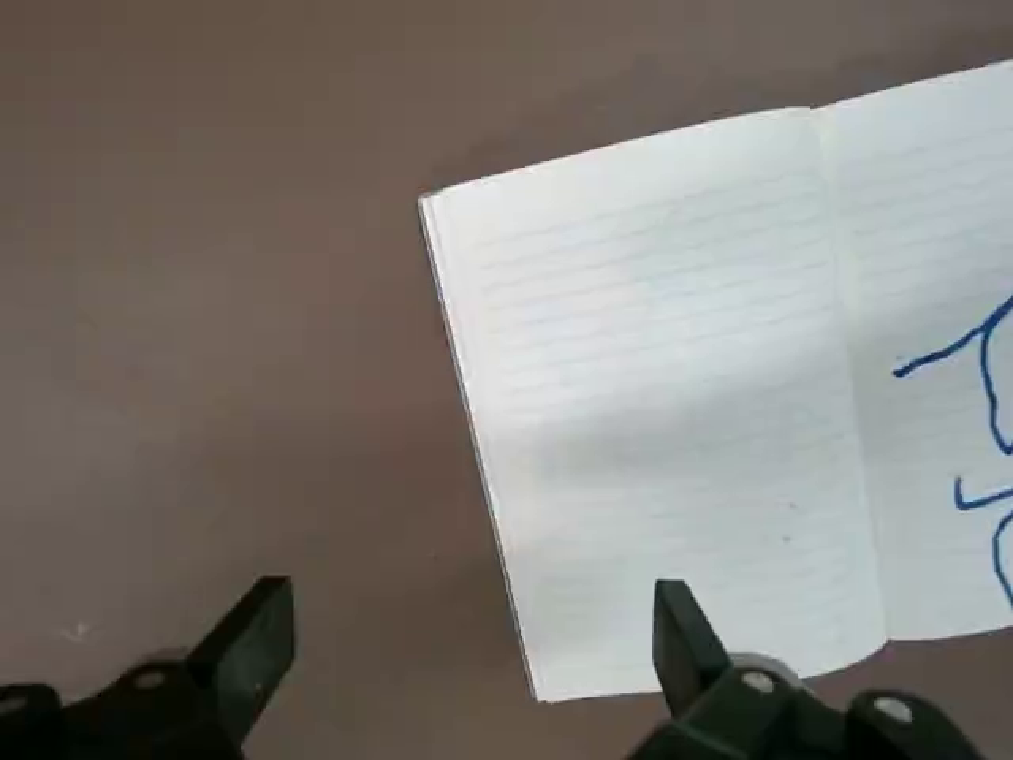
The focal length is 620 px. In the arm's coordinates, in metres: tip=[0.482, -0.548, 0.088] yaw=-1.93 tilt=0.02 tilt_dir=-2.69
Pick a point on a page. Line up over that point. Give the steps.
Page: at (641, 309)
Where the gripper would land: (489, 485)
Error right in the picture ≈ 0.058 m
Error up in the picture ≈ 0.069 m
Picture right, in the arm's axes = (cos(yaw), sin(yaw)) = (cos(-1.93), sin(-1.93)) = (-0.352, -0.936)
Picture up, in the arm's axes = (-sin(yaw), cos(yaw)) = (0.936, -0.352)
Move = error right · picture right + error up · picture up = 0.058 · (-0.352, -0.936) + 0.069 · (0.936, -0.352) = (0.044, -0.079) m
Target = tip + move = (0.482, -0.548) + (0.044, -0.079) = (0.526, -0.627) m
Length of the move = √(0.044² + (-0.079)²) = 0.090 m
Lined up before the move (within 0.02 m)? 0.090 ≥ 0.02, so no
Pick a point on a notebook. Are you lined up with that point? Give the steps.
Notebook: at (733, 331)
Where the gripper would land: (489, 485)
Error right in the picture ≈ 0.091 m
Error up in the picture ≈ 0.061 m
Picture right, in the arm's axes = (cos(yaw), sin(yaw)) = (cos(-1.93), sin(-1.93)) = (-0.352, -0.936)
Picture up, in the arm's axes = (-sin(yaw), cos(yaw)) = (0.936, -0.352)
Move = error right · picture right + error up · picture up = 0.091 · (-0.352, -0.936) + 0.061 · (0.936, -0.352) = (0.025, -0.107) m
Target = tip + move = (0.482, -0.548) + (0.025, -0.107) = (0.507, -0.655) m
Length of the move = √(0.025² + (-0.107)²) = 0.110 m
Lined up (within 0.02 m)? 0.110 ≥ 0.02, so no
